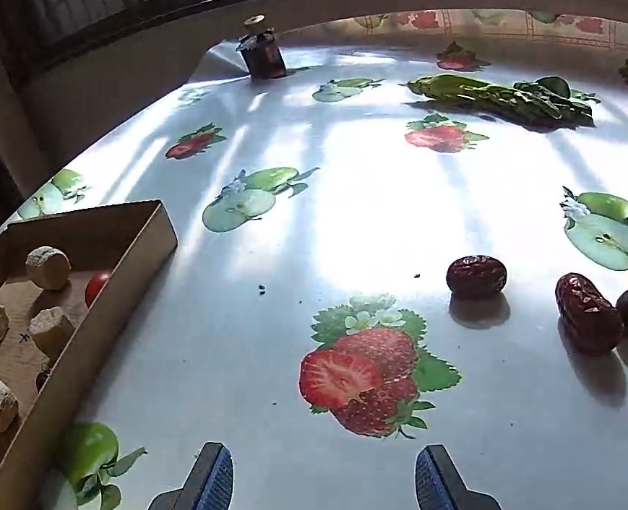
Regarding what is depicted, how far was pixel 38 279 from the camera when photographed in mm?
290

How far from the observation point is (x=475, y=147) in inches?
13.70

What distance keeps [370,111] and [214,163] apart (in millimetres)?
167

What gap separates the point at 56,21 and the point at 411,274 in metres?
2.201

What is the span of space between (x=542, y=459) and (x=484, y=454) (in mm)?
25

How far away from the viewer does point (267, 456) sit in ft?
0.568

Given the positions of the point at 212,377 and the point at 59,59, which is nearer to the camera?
the point at 212,377

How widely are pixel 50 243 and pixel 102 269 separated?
0.282ft

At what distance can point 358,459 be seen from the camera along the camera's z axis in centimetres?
16.5

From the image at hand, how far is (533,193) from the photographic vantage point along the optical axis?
28.6 centimetres

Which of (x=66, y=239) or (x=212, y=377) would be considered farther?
(x=66, y=239)

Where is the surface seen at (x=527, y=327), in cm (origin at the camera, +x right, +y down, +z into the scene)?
(10.6, 3.3, 19.9)

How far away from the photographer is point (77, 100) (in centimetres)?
161.8

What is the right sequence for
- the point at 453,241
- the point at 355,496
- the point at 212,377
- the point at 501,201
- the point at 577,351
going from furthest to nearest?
the point at 501,201, the point at 453,241, the point at 212,377, the point at 577,351, the point at 355,496

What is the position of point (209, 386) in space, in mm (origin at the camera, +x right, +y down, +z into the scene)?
(-52, 64, 209)

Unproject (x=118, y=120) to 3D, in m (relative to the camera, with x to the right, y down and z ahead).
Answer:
(-0.789, -0.580, 1.639)

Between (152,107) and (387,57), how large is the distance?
1.130 ft

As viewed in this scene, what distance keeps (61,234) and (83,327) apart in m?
0.164

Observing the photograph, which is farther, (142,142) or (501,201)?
(142,142)

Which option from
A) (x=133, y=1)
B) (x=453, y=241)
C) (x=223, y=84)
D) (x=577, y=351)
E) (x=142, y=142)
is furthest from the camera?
(x=133, y=1)

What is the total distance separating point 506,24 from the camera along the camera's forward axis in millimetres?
533

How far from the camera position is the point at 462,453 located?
15.7 cm

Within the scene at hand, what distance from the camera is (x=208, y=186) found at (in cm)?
38.0
